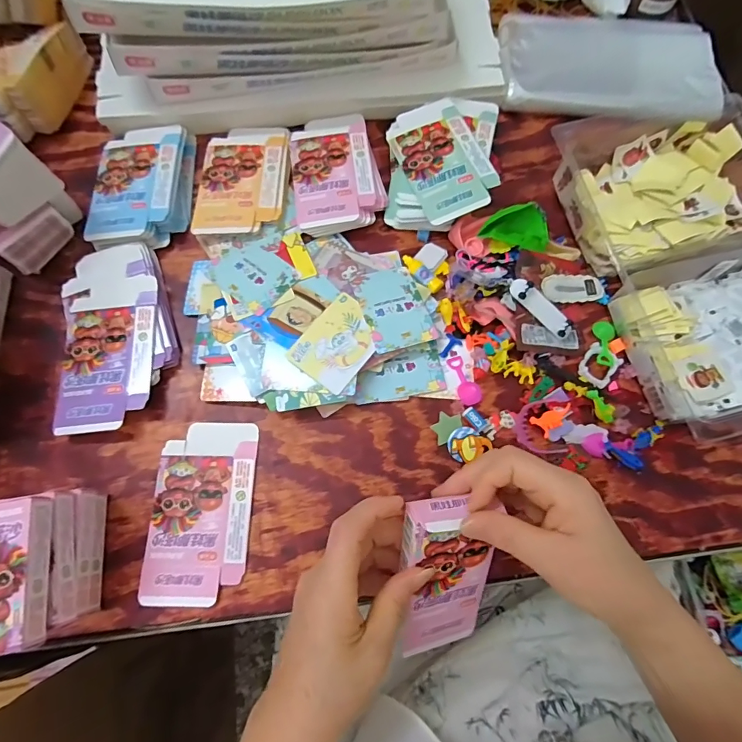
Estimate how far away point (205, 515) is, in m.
0.370
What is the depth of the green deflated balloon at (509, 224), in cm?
42.6
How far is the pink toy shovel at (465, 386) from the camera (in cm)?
40.7
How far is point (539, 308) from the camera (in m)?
0.401
